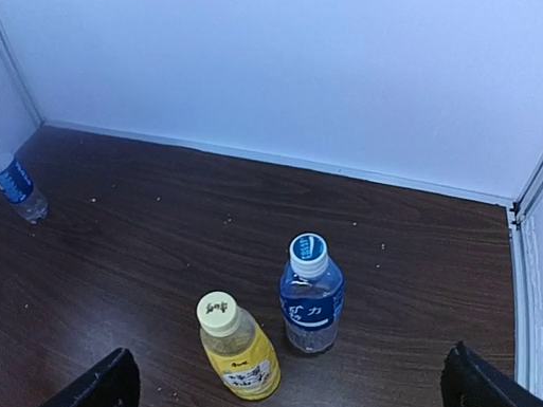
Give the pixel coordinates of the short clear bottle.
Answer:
(311, 304)

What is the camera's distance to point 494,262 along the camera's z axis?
1.577 ft

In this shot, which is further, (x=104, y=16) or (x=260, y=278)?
(x=104, y=16)

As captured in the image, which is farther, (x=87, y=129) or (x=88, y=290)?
(x=87, y=129)

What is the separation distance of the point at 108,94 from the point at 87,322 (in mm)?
480

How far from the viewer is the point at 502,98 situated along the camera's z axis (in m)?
0.44

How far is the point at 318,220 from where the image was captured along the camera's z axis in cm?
56.6

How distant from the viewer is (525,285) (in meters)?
0.45

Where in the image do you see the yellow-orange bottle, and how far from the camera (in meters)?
[240, 357], 0.280 meters

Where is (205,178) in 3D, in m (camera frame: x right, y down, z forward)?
(-0.119, -0.046, 0.645)

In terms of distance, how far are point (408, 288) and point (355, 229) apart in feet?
0.41

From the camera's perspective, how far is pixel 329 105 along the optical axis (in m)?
0.56

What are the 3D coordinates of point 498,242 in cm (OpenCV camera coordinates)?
(36.8, 6.8, 50.4)

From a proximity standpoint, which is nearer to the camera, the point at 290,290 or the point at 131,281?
the point at 290,290

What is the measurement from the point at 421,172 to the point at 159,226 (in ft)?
1.51

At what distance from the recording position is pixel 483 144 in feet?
1.66

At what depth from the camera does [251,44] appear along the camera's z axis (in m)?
0.52

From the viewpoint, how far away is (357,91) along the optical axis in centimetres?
52.1

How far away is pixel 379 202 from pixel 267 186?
193 mm
